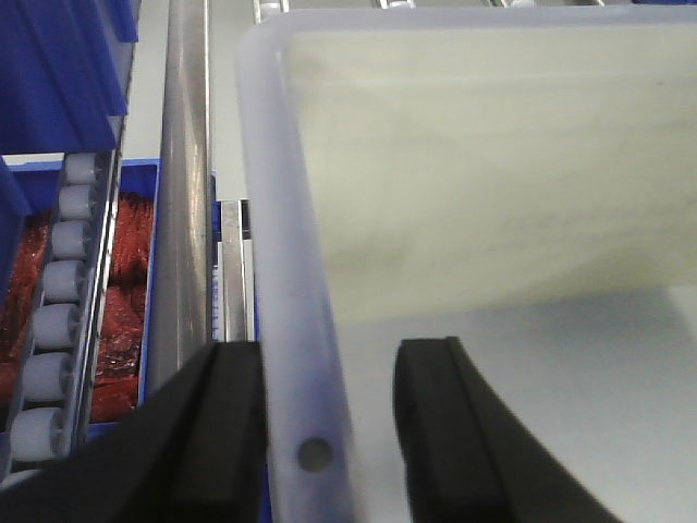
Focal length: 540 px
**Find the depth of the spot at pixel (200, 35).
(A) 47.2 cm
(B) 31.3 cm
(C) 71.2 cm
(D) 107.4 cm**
A

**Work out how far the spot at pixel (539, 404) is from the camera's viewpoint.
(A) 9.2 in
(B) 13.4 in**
B

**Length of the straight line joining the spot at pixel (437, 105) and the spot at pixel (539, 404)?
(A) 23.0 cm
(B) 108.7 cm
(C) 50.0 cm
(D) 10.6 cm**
A

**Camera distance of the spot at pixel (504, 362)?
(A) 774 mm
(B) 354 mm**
B

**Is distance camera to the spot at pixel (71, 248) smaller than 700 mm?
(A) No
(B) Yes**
B

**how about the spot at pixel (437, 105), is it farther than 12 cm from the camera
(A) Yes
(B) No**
A

